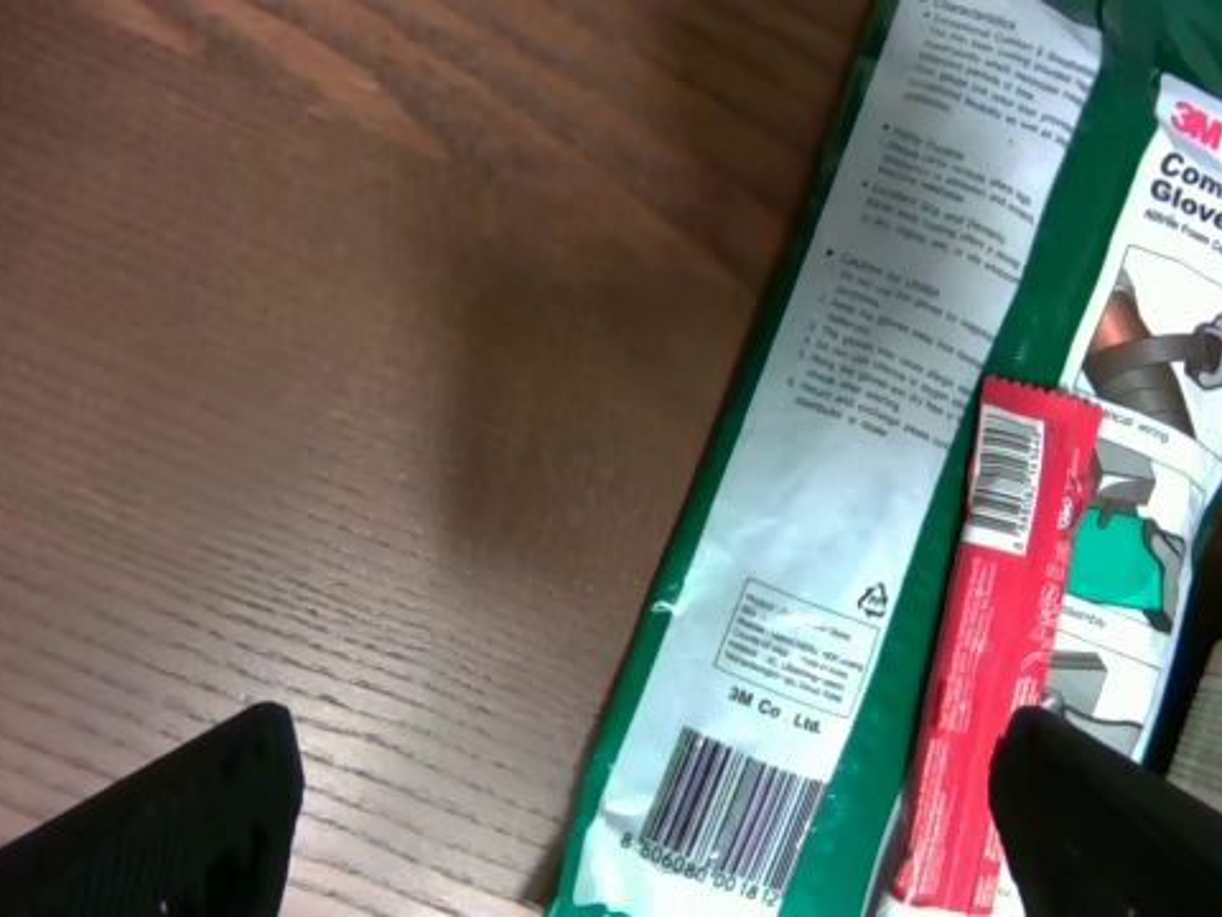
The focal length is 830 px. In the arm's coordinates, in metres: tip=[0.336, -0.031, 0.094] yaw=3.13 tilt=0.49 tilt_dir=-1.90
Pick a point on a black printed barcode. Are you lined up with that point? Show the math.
Black printed barcode: pixel (731, 813)
Spot straight below the gripper: (565, 602)
Gap right in the picture ≈ 0.038 m
Gap up in the picture ≈ -0.048 m
Picture right, in the arm's axes = (cos(yaw), sin(yaw)) = (cos(3.13), sin(3.13)) = (-1.000, 0.012)
Picture up, in the arm's axes = (-sin(yaw), cos(yaw)) = (-0.012, -1.000)
Move = gap right × picture right + gap up × picture up = 0.038 × (-1.000, 0.012) + (-0.048) × (-0.012, -1.000) = (-0.037, 0.048) m
Goal = tip + move = (0.336, -0.031) + (-0.037, 0.048) = (0.299, 0.017) m
Distance to move = √((-0.037)² + 0.048²) = 0.061 m
Lined up (within 0.02 m)? 0.061 ≥ 0.02, so no
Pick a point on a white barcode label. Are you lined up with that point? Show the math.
White barcode label: pixel (1009, 434)
Spot straight below the gripper: (565, 602)
Gap right in the picture ≈ 0.103 m
Gap up in the picture ≈ 0.041 m
Picture right, in the arm's axes = (cos(yaw), sin(yaw)) = (cos(3.13), sin(3.13)) = (-1.000, 0.012)
Picture up, in the arm's axes = (-sin(yaw), cos(yaw)) = (-0.012, -1.000)
Move = gap right × picture right + gap up × picture up = 0.103 × (-1.000, 0.012) + 0.041 × (-0.012, -1.000) = (-0.103, -0.040) m
Goal = tip + move = (0.336, -0.031) + (-0.103, -0.040) = (0.233, -0.071) m
Distance to move = √((-0.103)² + (-0.040)²) = 0.110 m
Lined up (within 0.02 m)? 0.110 ≥ 0.02, so no
